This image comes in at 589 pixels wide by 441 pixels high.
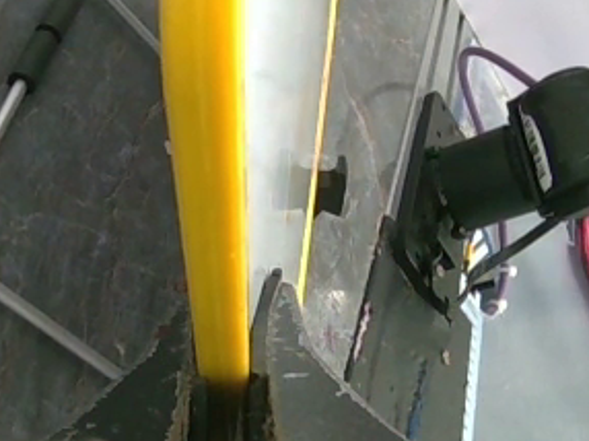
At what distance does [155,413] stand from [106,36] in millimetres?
272

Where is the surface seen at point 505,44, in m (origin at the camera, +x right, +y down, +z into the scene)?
(0.218, -0.183, 0.850)

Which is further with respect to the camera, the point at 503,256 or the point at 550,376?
the point at 550,376

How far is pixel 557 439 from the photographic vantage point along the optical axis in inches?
25.49

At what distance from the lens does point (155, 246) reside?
32.0cm

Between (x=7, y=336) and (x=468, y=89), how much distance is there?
579mm

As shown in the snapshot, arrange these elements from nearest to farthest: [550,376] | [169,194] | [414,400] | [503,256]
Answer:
1. [169,194]
2. [414,400]
3. [503,256]
4. [550,376]

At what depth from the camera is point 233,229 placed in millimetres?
80

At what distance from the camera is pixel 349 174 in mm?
489

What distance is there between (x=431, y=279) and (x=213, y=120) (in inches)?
18.27

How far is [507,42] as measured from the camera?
0.848 meters

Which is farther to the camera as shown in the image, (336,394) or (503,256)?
(503,256)

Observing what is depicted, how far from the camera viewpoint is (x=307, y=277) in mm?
412

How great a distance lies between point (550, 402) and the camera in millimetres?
665

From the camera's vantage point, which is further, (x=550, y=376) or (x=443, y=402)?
(x=550, y=376)

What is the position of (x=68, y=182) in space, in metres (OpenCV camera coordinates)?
(-0.082, -0.014, 0.289)

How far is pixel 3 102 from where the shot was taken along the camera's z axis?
0.274 meters

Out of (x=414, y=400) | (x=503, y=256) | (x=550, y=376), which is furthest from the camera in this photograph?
(x=550, y=376)

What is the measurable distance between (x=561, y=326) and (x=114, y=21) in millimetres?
553

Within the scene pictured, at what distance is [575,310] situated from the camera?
2.669 feet

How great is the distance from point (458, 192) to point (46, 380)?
1.184ft

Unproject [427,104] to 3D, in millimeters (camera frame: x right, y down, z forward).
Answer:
(101, -90, 629)

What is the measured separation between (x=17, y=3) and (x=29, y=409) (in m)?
0.149
